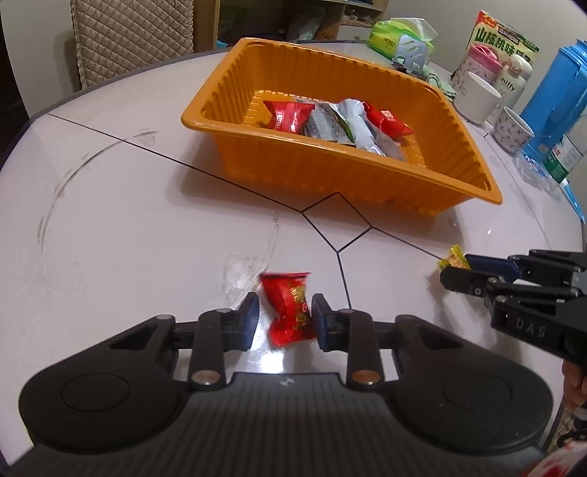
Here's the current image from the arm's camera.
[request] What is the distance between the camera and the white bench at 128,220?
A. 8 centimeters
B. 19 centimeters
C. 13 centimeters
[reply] B. 19 centimeters
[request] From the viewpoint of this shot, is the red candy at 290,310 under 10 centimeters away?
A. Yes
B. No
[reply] B. No
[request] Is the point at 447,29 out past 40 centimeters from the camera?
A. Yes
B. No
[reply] A. Yes
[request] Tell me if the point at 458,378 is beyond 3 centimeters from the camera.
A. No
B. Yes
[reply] B. Yes
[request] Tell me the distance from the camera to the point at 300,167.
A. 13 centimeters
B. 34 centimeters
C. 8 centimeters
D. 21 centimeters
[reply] D. 21 centimeters
